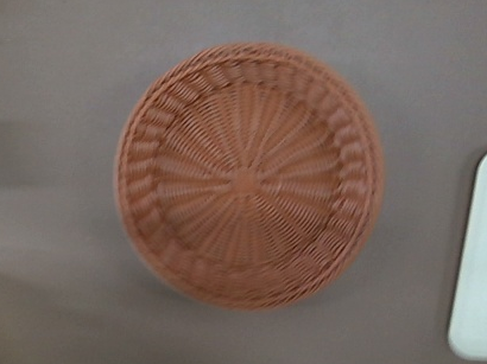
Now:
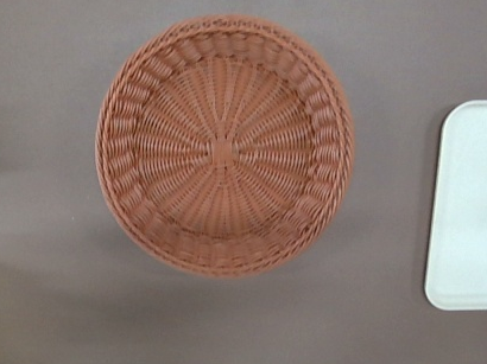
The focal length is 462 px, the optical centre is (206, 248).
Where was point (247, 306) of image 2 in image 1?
[261, 338]
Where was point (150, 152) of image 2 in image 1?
[170, 176]
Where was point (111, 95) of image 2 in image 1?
[133, 118]
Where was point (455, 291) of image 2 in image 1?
[480, 339]
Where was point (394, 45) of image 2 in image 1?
[432, 80]
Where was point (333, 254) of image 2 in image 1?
[353, 291]
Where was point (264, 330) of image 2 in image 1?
[277, 363]
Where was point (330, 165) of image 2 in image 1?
[356, 201]
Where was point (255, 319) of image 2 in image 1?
[269, 352]
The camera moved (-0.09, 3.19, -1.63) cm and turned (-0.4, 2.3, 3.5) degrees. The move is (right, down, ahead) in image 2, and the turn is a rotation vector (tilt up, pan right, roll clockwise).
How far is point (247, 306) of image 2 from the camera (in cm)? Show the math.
In image 1: (261, 338)
Lens distortion: small
Without the rotation = (261, 338) rotated by (0.4, -2.3, -3.5) degrees = (247, 331)
Parallax in y = 331 - 306 = 25 px
Pixels from centre = 331 - 248 = 83 px
Depth = (focal length × move down - pixels from centre × move ahead) / parallax = (462 × 3.19 - 83 × (-1.63)) / 25 = (1473.78 - (-135.29)) / 25 = 1609.07 / 25 = 64.4 cm
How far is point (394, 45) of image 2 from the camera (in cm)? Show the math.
In image 1: (432, 80)
Lens distortion: small
Without the rotation = (432, 80) rotated by (0.4, -2.3, -3.5) degrees = (400, 67)
Parallax in y = 67 - 45 = 22 px
Pixels from centre = 67 - 248 = -181 px
Depth = (focal length × move down - pixels from centre × move ahead) / parallax = (462 × 3.19 - (-181) × (-1.63)) / 22 = (1473.78 - 295.03) / 22 = 1178.75 / 22 = 53.6 cm
